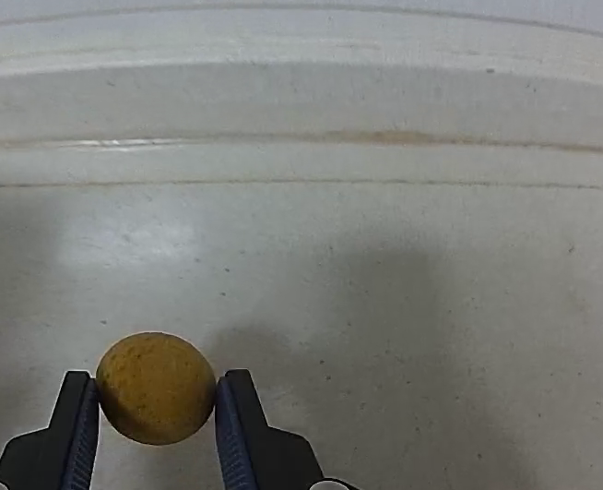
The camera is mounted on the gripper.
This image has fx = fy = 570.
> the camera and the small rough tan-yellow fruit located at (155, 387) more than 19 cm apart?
Nope.
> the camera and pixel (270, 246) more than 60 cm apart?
Nope.
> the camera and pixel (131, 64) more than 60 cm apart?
Nope.
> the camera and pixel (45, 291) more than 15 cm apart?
Yep.
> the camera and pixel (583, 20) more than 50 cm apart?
Nope.
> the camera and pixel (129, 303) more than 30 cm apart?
Nope.
